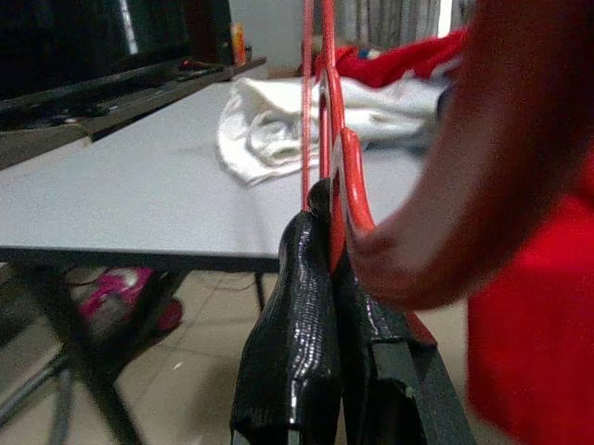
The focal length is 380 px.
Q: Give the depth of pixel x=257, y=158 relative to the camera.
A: 38.5 centimeters.
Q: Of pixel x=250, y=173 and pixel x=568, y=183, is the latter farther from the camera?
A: No.
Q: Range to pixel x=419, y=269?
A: 5.4 centimeters.
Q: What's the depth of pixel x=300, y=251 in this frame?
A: 7.6 centimeters.
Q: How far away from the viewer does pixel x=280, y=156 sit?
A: 37.6 centimeters.
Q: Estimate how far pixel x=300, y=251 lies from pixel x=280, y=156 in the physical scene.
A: 30.9 centimeters.
